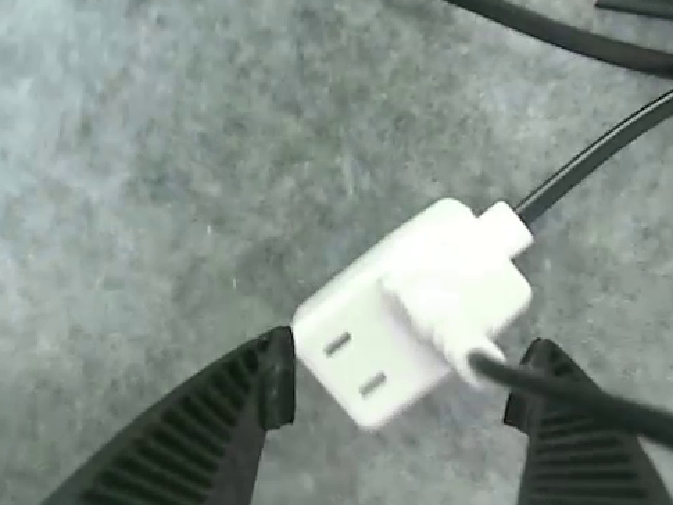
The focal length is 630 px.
Verify: point (132, 200) has smaller depth from the camera than point (276, 344). (yes/no)
=> no
How far off is point (583, 240) from whoever took this picture, in centimetres?
=> 15.5
Estimate depth: point (662, 396). Use centimetres.
=> 16.3
What's the z-distance of point (658, 192) from the camera, in centimetres?
=> 15.2
Do you think point (368, 330) or point (56, 296) is closer to the camera?
=> point (368, 330)
